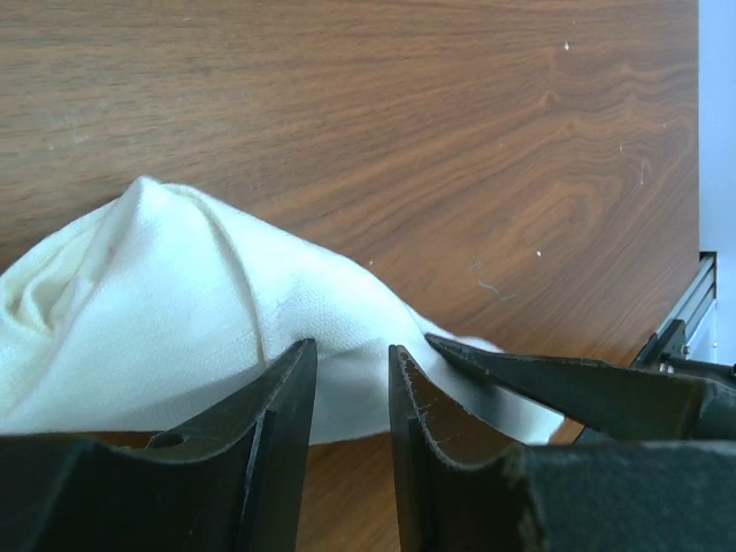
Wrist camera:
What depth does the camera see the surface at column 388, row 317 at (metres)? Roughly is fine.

0.16 m

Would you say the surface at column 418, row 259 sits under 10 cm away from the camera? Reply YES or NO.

NO

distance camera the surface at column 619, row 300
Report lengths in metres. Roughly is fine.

0.40 m

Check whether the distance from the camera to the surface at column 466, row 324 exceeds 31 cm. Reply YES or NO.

NO

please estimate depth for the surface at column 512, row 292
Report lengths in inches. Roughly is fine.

11 in

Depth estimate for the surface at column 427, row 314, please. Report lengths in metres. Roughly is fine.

0.22 m

